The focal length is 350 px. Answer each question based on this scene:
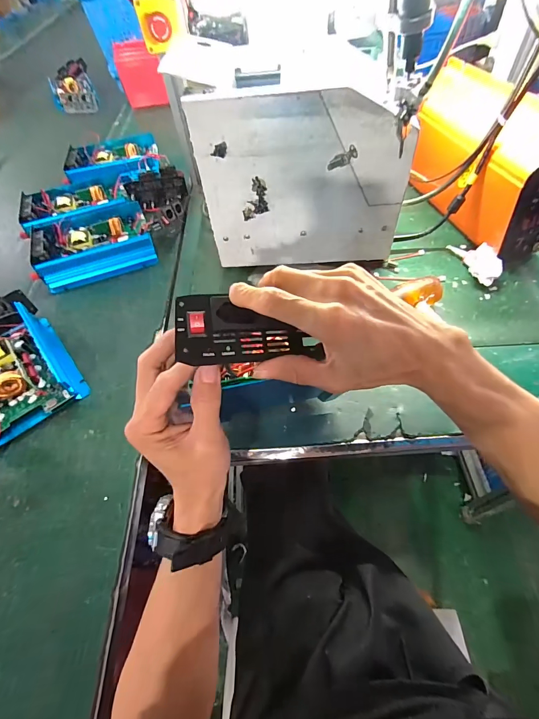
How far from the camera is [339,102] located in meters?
0.447

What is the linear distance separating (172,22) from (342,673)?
0.955 m

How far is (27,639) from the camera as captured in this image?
37.1 centimetres

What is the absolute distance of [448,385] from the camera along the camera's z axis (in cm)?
25.7

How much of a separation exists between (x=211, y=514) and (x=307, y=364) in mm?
157

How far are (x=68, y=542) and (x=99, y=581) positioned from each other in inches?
2.63

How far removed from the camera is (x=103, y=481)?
18.20 inches

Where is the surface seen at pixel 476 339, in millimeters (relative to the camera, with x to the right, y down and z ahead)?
(331, -32, 551)

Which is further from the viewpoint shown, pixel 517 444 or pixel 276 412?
pixel 276 412

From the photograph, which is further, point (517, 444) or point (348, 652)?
point (348, 652)

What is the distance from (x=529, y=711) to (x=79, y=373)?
4.144 ft

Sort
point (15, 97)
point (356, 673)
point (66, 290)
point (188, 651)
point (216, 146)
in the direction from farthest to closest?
point (15, 97) > point (66, 290) > point (216, 146) > point (356, 673) > point (188, 651)

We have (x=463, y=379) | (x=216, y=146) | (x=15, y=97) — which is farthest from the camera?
(x=15, y=97)

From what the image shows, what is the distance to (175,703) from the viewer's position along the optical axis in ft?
0.923

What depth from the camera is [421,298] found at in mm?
548

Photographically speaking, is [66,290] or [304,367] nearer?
[304,367]

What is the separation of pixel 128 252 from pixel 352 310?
23.75 inches

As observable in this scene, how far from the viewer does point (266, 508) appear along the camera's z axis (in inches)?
20.26

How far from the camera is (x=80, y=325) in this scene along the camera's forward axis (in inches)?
24.85

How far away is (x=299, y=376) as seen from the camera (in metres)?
0.261

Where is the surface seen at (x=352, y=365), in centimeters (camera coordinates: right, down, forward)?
(6.0, 0.4, 24.9)

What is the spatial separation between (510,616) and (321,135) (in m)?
1.214

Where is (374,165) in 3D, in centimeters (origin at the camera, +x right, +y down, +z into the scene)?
(15.4, -28.6, 50.9)
